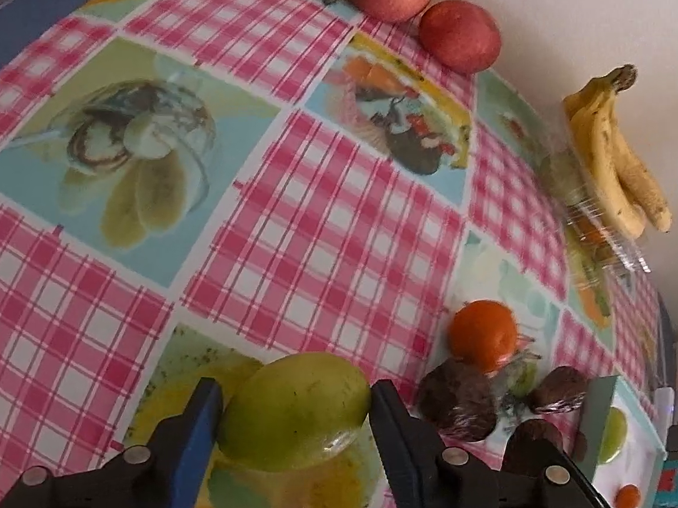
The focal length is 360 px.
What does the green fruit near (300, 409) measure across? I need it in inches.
1.9 in
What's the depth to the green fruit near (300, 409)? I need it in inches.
3.9 in
